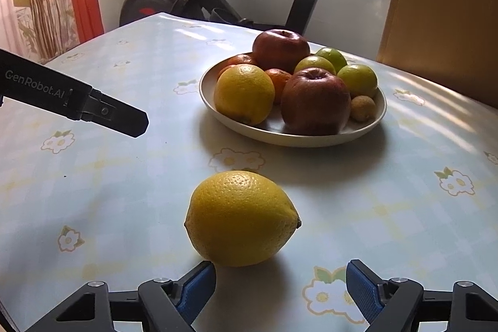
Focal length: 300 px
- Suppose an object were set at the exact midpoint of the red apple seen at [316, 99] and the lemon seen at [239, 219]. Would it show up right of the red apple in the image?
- no
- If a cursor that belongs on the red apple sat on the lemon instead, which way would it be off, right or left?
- left
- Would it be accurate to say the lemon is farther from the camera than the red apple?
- no
